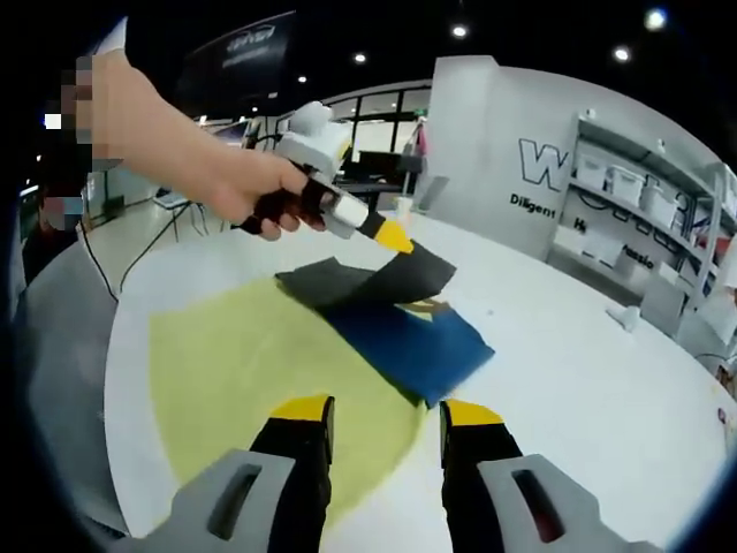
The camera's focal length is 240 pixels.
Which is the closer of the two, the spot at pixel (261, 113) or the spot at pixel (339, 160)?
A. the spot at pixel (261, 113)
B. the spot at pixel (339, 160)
B. the spot at pixel (339, 160)
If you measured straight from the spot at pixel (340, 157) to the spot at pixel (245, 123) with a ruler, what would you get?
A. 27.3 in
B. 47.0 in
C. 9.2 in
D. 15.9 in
A. 27.3 in
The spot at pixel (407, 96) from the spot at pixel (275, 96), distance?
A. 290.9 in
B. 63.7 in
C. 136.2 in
C. 136.2 in
